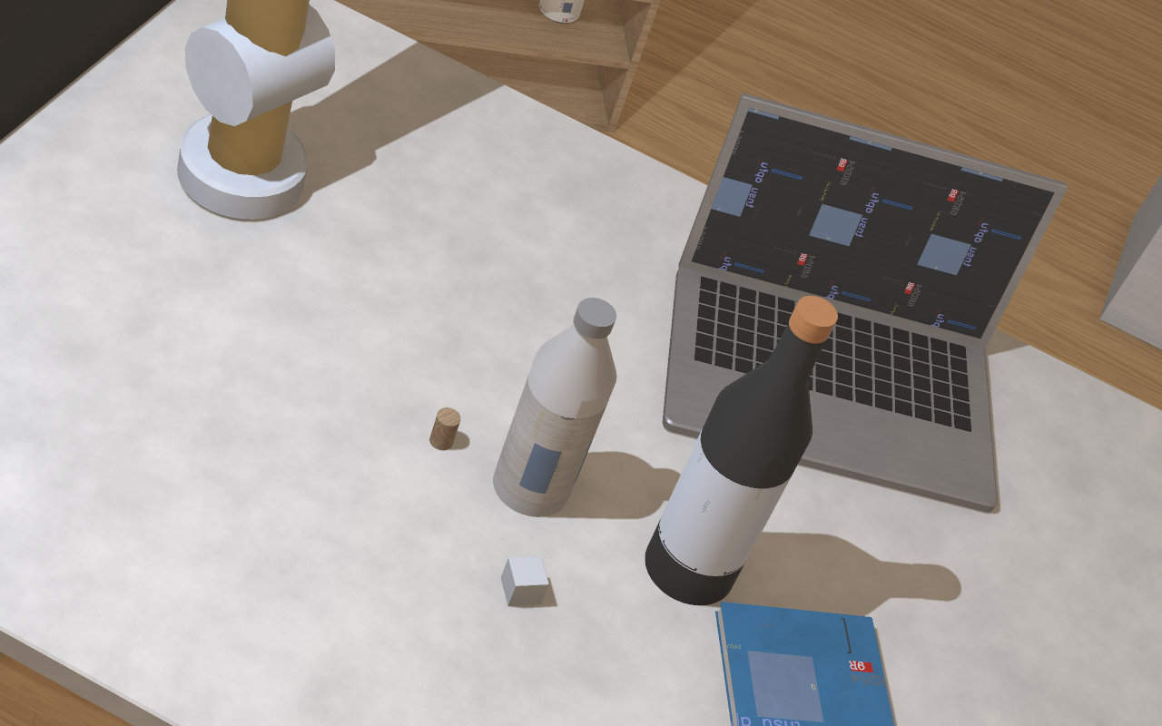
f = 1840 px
### How far is the bottle seen at 740,466 from where the picture was taken?
1.35 m

### What's the camera depth reading for the laptop seen at 887,276?
1.71 m

### What is the true 3D distance from the bottle seen at 740,466 to the laptop seen at 887,276?
0.43 m

### Guess how far the cube seen at 525,581 is from the lens.
1.40 m

### Which of these is closer to the viewer: the spot at pixel 778,371 or the spot at pixel 956,416?
the spot at pixel 778,371

### Of the spot at pixel 930,295 and the spot at pixel 910,132, which is a longer way from the camera?
the spot at pixel 910,132

